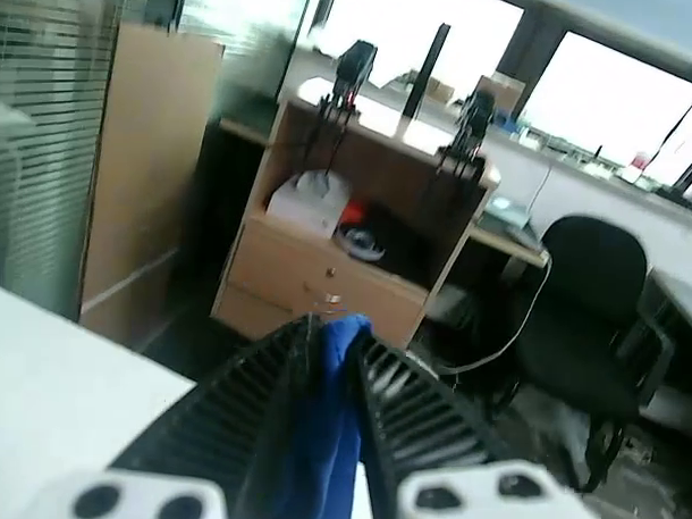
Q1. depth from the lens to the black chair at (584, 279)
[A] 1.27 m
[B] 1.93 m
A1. [B]

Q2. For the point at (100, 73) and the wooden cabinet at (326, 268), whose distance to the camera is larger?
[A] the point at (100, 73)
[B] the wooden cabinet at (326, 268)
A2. [B]

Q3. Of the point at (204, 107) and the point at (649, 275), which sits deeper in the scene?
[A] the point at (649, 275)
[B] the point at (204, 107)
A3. [A]

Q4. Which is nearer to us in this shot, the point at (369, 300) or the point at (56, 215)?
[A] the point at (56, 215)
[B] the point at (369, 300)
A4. [A]

